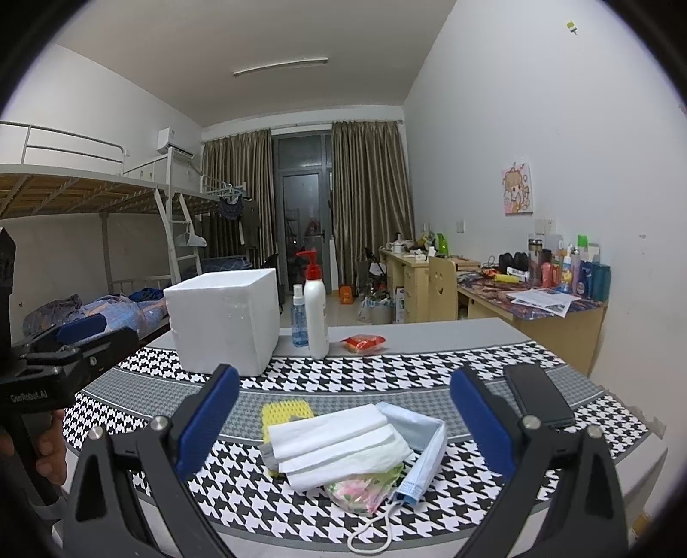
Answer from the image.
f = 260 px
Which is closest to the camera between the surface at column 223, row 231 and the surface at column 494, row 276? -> surface at column 494, row 276
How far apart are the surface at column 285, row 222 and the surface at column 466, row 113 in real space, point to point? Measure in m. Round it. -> 3.1
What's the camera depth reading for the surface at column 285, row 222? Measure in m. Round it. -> 4.1
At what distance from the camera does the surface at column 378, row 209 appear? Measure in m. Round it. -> 3.8
